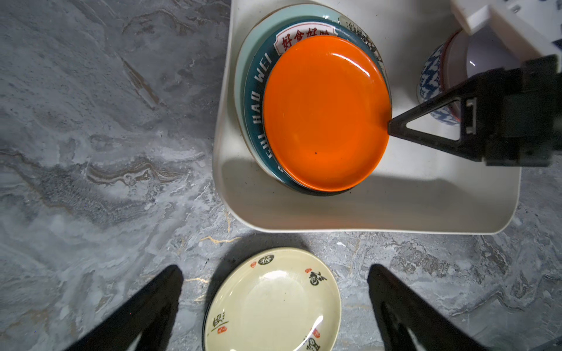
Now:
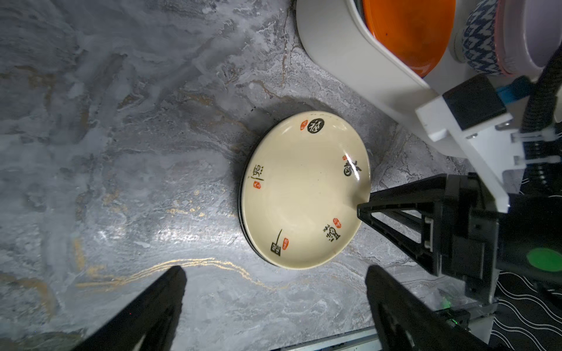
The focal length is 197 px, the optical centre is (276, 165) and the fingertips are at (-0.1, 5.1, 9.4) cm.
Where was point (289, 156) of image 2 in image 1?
[248, 291]
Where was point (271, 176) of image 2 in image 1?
[235, 316]
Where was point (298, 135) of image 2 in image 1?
[251, 272]
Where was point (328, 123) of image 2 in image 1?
[278, 255]
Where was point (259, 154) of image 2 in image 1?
[215, 308]
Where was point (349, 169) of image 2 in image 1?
[315, 279]
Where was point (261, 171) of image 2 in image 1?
[222, 318]
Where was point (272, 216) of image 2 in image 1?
[244, 349]
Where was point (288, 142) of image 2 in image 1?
[243, 282]
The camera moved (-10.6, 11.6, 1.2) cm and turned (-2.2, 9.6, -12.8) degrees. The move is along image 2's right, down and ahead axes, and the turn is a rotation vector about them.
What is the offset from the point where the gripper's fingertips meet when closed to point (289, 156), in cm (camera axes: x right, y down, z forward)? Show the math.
In image 1: (248, 291)
Lens distortion: small, but non-square pixels can throw off triangulation
Depth by eye ≈ 20.0 cm
Right of the camera = (x - centre x) * depth / focal length = (289 - 276) * 20.0 / 197 = 1.3 cm
Down from the camera = (y - centre y) * depth / focal length = (156 - 165) * 20.0 / 197 = -0.9 cm
Offset = (right, down, depth) - fingertips = (1.3, -0.9, 20.0) - (-0.1, 5.1, 9.4) = (1.4, -6.0, 10.6) cm
Between the fingers? no
